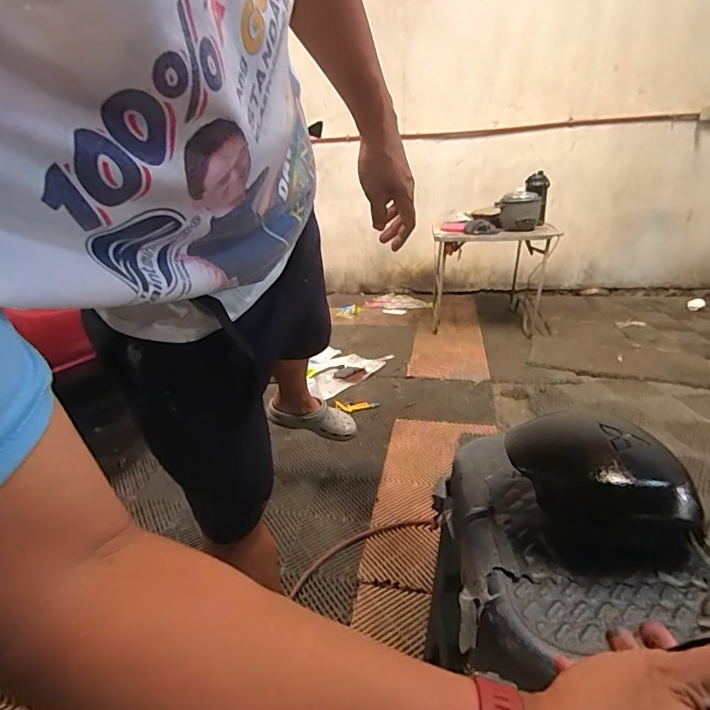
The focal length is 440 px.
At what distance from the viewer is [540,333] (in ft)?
8.71

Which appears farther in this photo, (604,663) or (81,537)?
(604,663)

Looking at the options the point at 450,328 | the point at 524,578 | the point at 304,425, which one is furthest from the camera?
the point at 450,328

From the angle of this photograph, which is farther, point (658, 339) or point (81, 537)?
point (658, 339)

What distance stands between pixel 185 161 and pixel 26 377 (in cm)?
14.0

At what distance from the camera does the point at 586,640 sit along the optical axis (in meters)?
0.35

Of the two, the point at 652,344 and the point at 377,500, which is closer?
the point at 377,500

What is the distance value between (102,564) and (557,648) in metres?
0.34

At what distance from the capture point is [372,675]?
0.688ft

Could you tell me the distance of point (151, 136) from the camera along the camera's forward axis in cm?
23.1

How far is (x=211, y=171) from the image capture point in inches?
10.45

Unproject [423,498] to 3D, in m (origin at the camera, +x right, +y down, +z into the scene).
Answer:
(0.214, 0.448, 1.383)

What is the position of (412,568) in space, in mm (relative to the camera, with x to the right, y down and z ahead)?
(150, 551, 1141)

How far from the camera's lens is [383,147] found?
0.55 metres

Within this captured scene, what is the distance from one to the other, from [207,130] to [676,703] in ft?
1.21

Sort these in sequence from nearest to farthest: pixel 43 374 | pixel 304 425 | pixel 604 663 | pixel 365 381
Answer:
pixel 43 374 < pixel 604 663 < pixel 304 425 < pixel 365 381

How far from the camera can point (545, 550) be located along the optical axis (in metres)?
0.44

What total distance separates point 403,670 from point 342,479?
1.34m

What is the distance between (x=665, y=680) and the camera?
210 mm

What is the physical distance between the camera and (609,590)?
0.40 meters

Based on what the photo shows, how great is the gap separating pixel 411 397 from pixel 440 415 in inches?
7.32

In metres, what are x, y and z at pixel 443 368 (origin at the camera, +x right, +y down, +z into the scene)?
(0.457, 0.070, 2.290)

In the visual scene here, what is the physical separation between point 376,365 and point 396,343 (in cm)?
51.3
